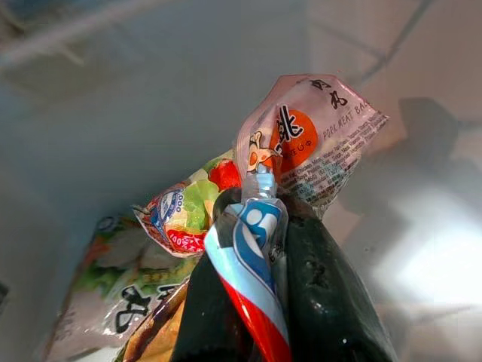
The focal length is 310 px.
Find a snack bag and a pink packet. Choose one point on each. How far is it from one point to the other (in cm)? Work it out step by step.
Snack bag: pixel (176, 218), depth ≈ 11.8 cm
Pink packet: pixel (312, 121), depth ≈ 10.4 cm
Gap in the image plane ≈ 6.0 cm
Depth gap = 11.8 - 10.4 = 1.4 cm
Distance = sqrt(gap in the image plane^2 + depth gap^2) = sqrt(6.0^2 + 1.4^2) = 6.2 cm
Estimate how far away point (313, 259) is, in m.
0.064
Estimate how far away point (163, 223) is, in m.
0.122
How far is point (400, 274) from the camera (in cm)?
19.2
